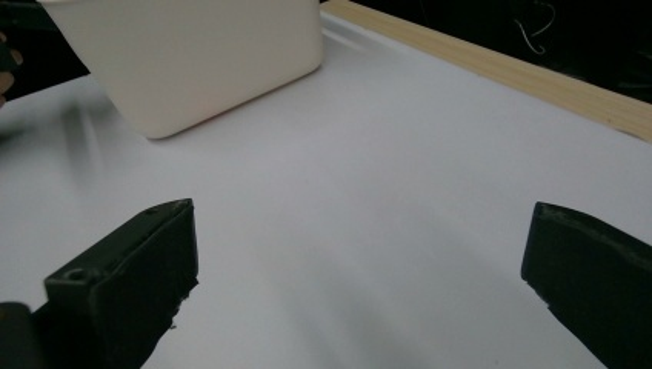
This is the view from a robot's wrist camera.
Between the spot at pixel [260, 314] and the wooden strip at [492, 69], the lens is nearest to the spot at pixel [260, 314].
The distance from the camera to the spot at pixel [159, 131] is 34.8 centimeters.
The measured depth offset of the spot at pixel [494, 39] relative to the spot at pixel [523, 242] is 107.3 centimeters.
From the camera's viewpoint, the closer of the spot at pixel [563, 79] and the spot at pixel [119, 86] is the spot at pixel [119, 86].
